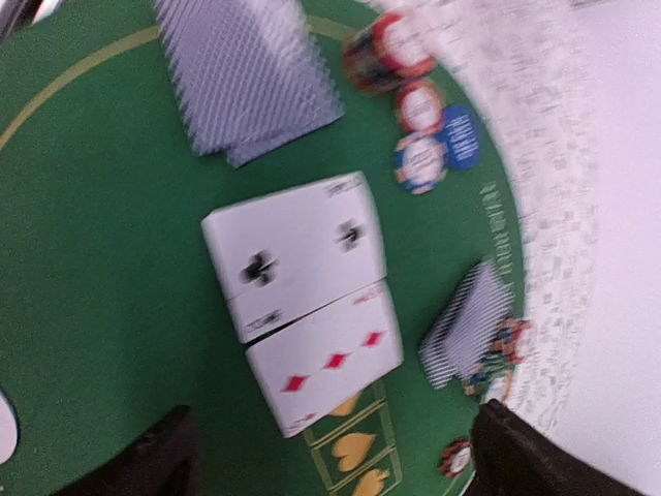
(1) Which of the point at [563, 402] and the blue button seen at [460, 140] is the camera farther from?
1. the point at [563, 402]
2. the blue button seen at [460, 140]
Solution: 1.
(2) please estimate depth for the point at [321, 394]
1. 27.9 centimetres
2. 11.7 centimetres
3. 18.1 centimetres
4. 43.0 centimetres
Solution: 3.
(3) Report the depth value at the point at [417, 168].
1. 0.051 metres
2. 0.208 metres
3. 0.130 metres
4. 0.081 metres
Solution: 2.
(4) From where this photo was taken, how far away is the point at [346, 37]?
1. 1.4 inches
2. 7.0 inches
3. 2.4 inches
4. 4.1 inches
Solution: 2.
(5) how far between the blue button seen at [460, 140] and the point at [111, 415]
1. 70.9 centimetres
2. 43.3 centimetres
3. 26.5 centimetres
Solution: 3.
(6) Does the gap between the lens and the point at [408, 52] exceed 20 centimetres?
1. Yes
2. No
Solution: 2.
